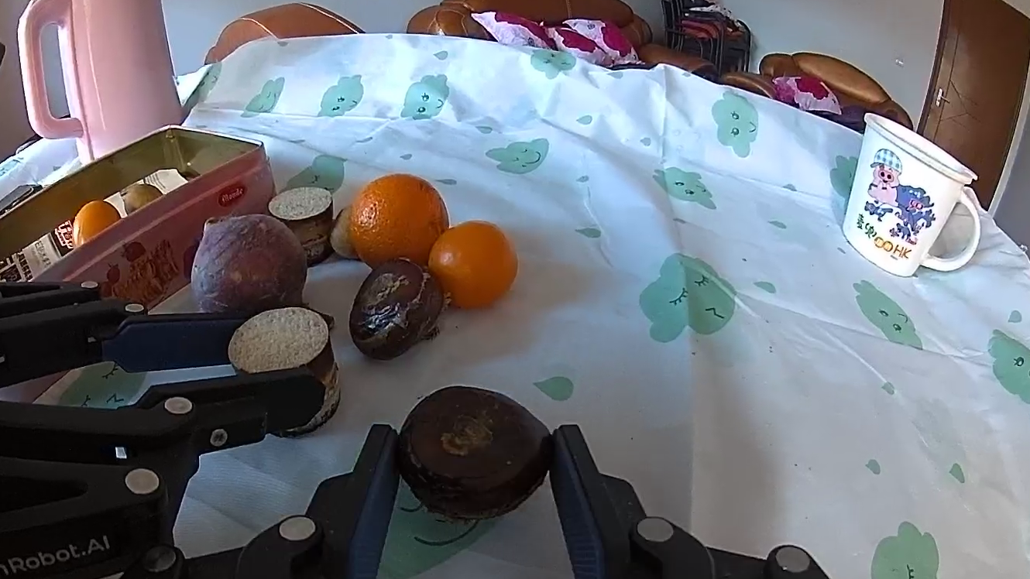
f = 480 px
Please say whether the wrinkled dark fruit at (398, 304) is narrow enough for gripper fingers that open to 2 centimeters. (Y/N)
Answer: N.
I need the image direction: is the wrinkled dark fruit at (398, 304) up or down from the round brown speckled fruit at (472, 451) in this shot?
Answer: Up.
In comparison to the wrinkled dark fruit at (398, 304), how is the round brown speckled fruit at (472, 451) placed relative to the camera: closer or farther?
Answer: Closer.
